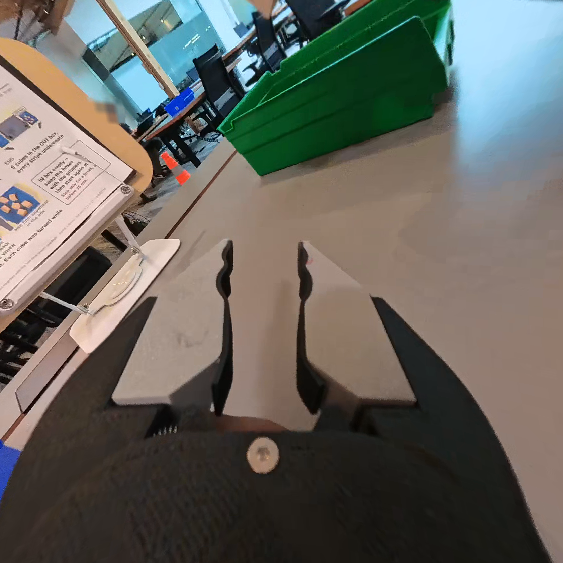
- Depth to the green bin at (345, 102), please. Report lengths in cm.
- Approx. 31.6 cm
- Depth to the surface at (164, 203), please. Report lengths in cm.
- Approx. 370.5 cm
- Depth to the surface at (514, 125), please. Report lengths in cm.
- Approx. 24.1 cm
- Depth to the surface at (383, 48), please. Report lengths in cm.
- Approx. 26.0 cm
- Depth to the surface at (197, 367), please. Report lengths in cm.
- Approx. 7.0 cm
- Depth to the surface at (8, 138), please. Report lengths in cm.
- Approx. 29.6 cm
- The surface at (382, 151) is further than the surface at (50, 521) by how much? Report lengths in cm.
- Approx. 27.8 cm
